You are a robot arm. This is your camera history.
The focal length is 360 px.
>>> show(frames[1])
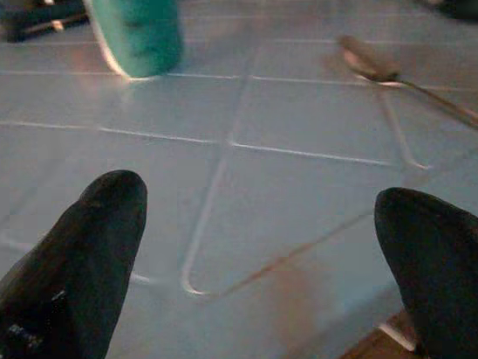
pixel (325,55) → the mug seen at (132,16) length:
18.3 centimetres.
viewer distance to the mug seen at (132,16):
29.1 centimetres.
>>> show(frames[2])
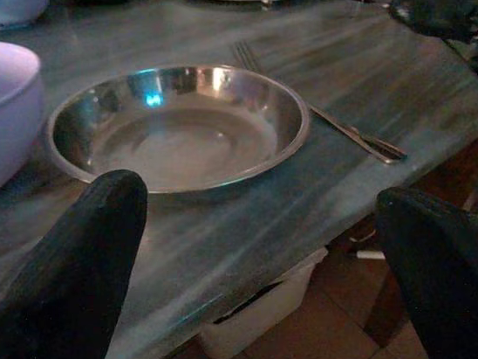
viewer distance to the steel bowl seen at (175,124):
25.8 centimetres.
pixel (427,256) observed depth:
7.9 centimetres.
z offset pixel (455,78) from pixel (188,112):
7.4 centimetres.
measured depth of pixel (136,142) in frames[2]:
23.7 centimetres.
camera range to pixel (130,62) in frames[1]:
31.8 centimetres.
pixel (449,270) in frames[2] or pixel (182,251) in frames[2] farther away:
Pixel (182,251) in frames[2].
